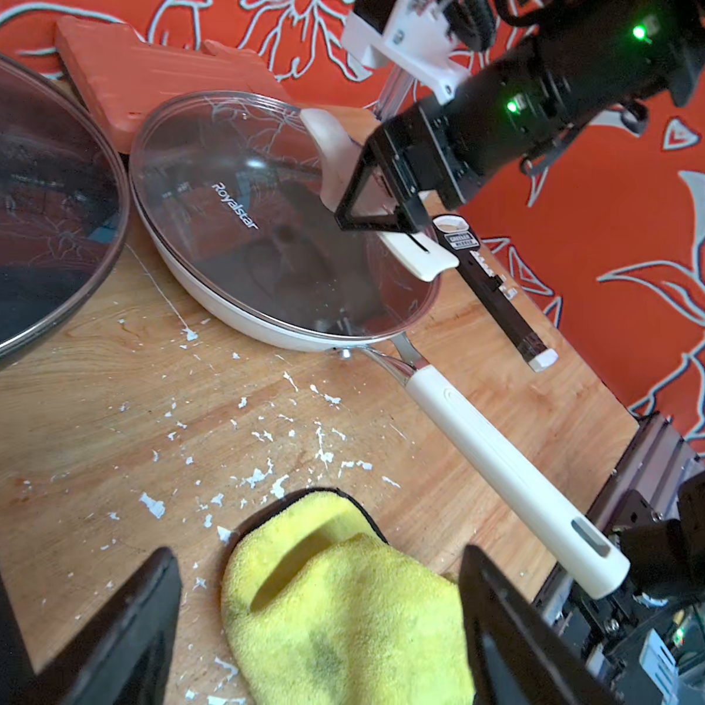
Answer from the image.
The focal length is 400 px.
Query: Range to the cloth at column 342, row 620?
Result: Roughly 258 mm.
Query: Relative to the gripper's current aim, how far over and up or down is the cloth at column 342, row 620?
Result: 17 mm right; 182 mm down.
